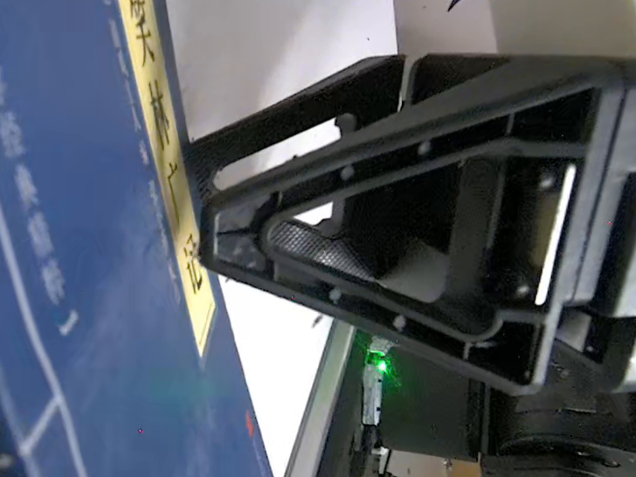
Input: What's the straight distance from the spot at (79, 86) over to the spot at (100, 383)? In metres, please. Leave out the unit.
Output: 0.042
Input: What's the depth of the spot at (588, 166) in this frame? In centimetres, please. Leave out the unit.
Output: 13.6
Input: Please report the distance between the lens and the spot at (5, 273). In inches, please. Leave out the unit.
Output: 2.2
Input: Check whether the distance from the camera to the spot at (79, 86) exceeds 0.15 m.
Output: No.
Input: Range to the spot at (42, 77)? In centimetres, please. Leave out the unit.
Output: 7.1
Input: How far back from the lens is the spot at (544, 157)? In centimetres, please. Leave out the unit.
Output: 14.1
